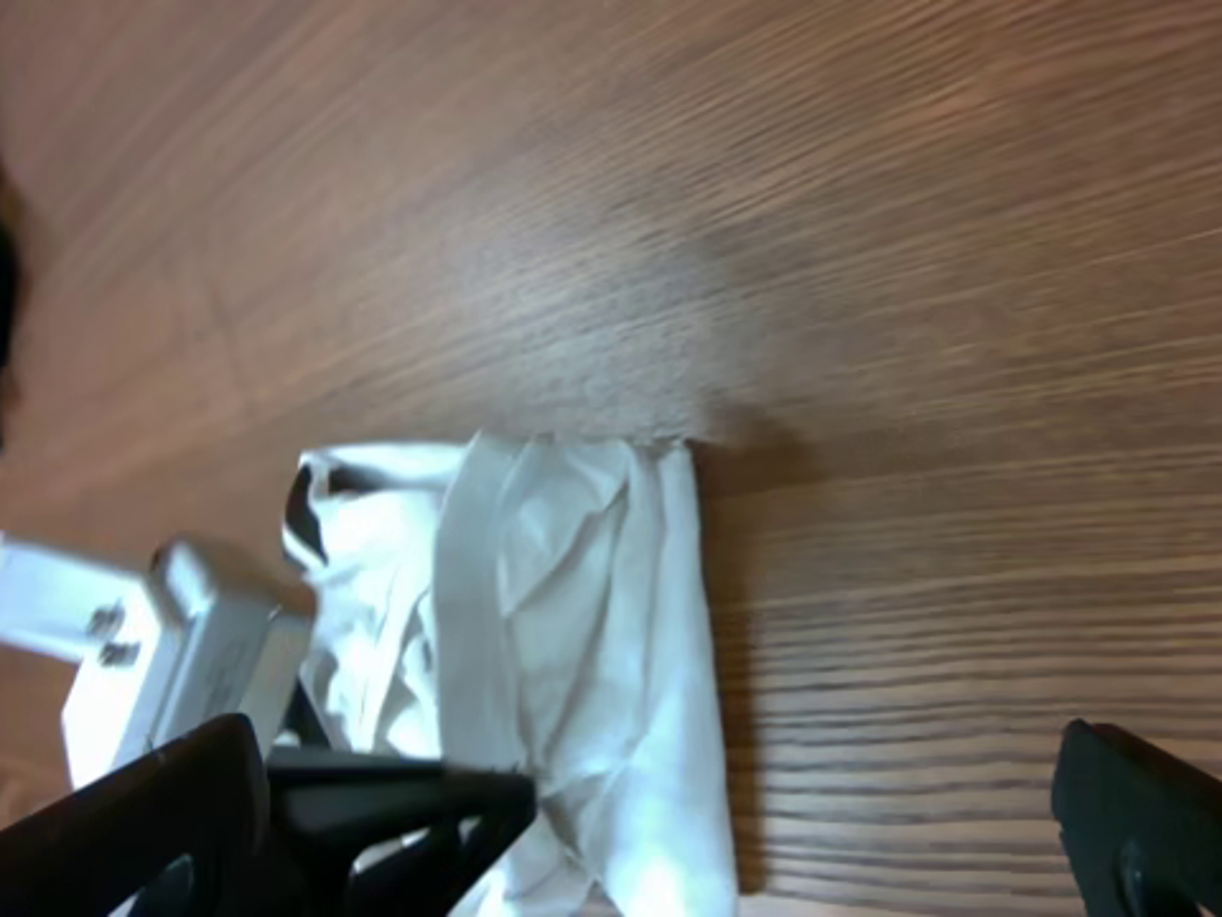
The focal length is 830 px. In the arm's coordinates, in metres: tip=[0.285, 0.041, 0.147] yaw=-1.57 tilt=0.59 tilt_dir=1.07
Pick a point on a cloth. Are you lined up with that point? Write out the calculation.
Cloth: pixel (495, 556)
Where the gripper would land: (967, 506)
Gap right in the image: about -0.129 m
Gap up in the image: about -0.022 m
Image right, in the arm's axes = (cos(yaw), sin(yaw)) = (cos(-1.57), sin(-1.57)) = (0.001, -1.000)
Image up, in the arm's axes = (-sin(yaw), cos(yaw)) = (1.000, 0.001)
Move = gap right * image right + gap up * image up = -0.129 * (0.001, -1.000) + (-0.022) * (1.000, 0.001) = (-0.022, 0.129) m
Target = tip + move = (0.285, 0.041) + (-0.022, 0.129) = (0.263, 0.170) m
Distance to move = sqrt((-0.022)^2 + 0.129^2) = 0.131 m
Lined up (within 0.02 m)? 0.131 >= 0.02, so no
